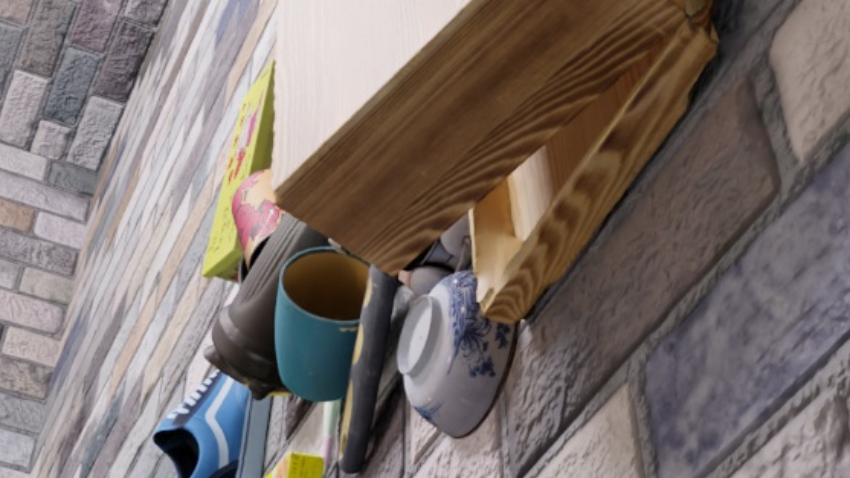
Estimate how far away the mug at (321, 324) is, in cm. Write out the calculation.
Edges: (329, 246), (300, 398)
Actual size ~ 12.1 cm
Size in the image = sqrt((329 - 300)**2 + (398 - 246)**2) = 155 px
Focal length ~ 1400 px
Depth = focal length * actual size / size in the image = 1400 * 12.1 / 155 = 109.3 cm
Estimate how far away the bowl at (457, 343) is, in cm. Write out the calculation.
Edges: (459, 270), (458, 438)
Actual size ~ 10.7 cm
Size in the image = sqrt((459 - 458)**2 + (438 - 270)**2) = 168 px
Depth = focal length * actual size / size in the image = 1400 * 10.7 / 168 = 89.2 cm
